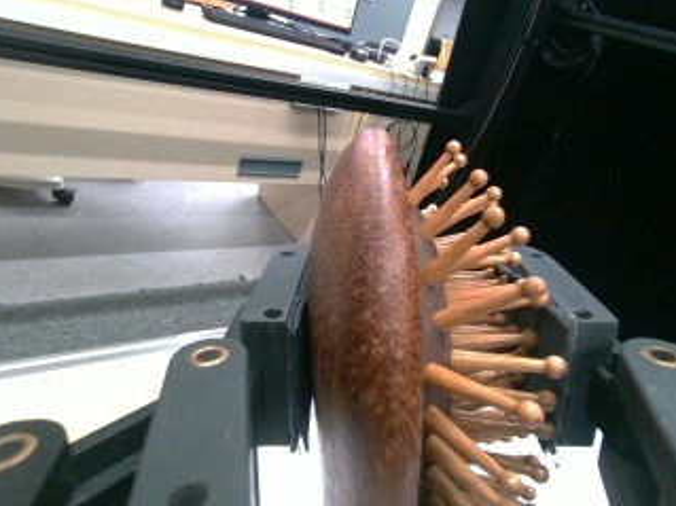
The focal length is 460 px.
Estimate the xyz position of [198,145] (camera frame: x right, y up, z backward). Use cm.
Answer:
(-39.0, 30.3, -130.7)

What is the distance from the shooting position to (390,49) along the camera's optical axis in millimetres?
1639

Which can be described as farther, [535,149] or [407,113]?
[535,149]

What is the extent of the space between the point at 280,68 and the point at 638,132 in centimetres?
95.5

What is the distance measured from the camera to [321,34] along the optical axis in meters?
1.575

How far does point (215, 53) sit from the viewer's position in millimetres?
1161

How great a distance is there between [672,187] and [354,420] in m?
1.307

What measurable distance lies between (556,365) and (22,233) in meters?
1.717

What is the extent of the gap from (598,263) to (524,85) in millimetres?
547

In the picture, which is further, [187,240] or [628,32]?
[187,240]

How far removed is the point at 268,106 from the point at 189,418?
1.349 meters

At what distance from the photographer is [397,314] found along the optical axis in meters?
0.073

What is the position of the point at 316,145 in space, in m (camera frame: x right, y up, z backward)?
(-0.066, 0.347, -1.483)

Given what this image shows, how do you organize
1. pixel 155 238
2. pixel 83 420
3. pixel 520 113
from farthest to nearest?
pixel 155 238
pixel 520 113
pixel 83 420

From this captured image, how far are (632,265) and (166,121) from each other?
1.290 metres

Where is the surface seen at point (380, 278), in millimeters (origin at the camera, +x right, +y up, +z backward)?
(7, -4, -76)

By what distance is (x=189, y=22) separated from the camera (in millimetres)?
1165

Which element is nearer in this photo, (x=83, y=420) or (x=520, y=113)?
(x=83, y=420)

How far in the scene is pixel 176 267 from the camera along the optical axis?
152.2 cm

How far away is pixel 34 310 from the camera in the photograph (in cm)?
121.5

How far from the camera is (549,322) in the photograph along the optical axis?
0.087m

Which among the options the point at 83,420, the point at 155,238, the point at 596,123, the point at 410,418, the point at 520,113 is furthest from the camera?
the point at 155,238

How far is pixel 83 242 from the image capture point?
1503 mm
